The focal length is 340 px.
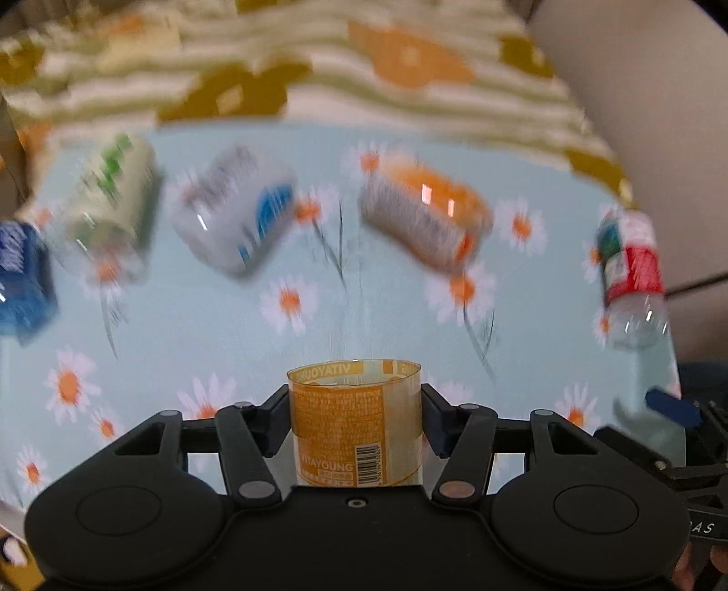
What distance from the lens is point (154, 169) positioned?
24.2 centimetres

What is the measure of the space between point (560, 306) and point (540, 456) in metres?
0.23

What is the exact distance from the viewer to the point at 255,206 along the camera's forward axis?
0.628 feet

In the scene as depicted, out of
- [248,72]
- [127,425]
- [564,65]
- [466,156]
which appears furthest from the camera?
[564,65]

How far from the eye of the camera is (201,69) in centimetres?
51.4

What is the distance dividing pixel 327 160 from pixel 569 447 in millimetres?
262

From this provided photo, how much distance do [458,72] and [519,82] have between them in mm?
155

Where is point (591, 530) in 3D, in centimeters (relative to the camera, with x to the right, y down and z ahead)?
(4.2, 3.9, 4.0)

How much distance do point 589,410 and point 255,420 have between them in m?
0.27

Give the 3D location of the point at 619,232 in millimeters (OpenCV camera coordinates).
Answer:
(248, -78, 242)

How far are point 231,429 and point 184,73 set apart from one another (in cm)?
76.1

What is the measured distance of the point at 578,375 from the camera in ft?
0.80

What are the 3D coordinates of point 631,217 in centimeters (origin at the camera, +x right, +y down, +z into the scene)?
(26.2, -9.3, 23.6)

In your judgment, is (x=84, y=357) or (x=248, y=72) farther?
(x=248, y=72)

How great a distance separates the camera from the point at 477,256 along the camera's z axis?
10.07 inches

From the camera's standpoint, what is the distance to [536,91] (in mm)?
569

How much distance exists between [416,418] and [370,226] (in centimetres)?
16.3

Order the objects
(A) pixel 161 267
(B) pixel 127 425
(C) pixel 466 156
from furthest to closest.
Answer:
(C) pixel 466 156 > (A) pixel 161 267 > (B) pixel 127 425

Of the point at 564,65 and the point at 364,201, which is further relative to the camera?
the point at 564,65

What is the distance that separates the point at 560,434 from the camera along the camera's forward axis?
0.08 meters

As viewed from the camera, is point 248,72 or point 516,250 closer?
point 516,250

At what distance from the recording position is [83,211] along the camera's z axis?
0.17m

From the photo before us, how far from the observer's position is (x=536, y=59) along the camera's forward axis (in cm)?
60.5
